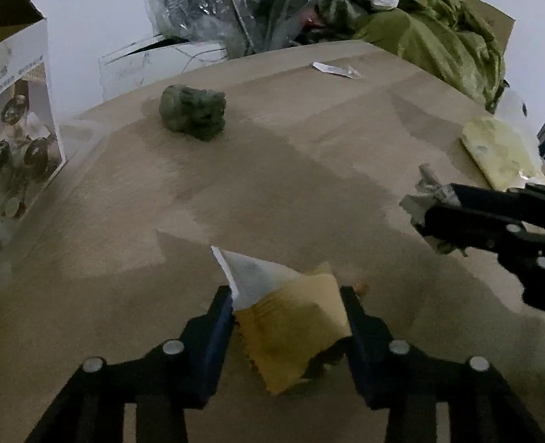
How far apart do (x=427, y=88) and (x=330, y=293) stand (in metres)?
0.489

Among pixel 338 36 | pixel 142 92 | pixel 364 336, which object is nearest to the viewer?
pixel 364 336

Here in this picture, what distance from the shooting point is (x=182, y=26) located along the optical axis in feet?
1.501

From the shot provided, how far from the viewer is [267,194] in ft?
0.635

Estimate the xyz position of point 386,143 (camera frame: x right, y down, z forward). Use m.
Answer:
(0.116, -0.080, 0.262)

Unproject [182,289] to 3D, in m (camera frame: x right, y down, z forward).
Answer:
(-0.048, 0.036, 0.142)

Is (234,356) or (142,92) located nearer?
(234,356)

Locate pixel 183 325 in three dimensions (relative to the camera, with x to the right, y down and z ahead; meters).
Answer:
(-0.045, 0.052, 0.129)

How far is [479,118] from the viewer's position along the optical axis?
27.4cm

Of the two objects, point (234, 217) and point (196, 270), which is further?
point (234, 217)

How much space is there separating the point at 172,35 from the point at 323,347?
630 mm

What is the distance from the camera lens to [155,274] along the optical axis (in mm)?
143

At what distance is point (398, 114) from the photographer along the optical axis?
0.313 metres

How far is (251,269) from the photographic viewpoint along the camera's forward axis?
11.8 centimetres

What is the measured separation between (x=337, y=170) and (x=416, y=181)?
0.264 ft

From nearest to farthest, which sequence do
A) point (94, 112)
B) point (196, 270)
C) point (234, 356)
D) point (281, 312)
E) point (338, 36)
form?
point (281, 312)
point (234, 356)
point (196, 270)
point (94, 112)
point (338, 36)

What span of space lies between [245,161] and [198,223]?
68 millimetres

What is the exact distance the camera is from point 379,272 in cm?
16.7

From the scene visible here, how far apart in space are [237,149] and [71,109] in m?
0.430

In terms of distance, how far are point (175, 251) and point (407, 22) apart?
667 mm

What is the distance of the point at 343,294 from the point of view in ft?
0.356

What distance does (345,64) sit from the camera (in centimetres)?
39.9

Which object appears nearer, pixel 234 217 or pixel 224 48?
pixel 234 217
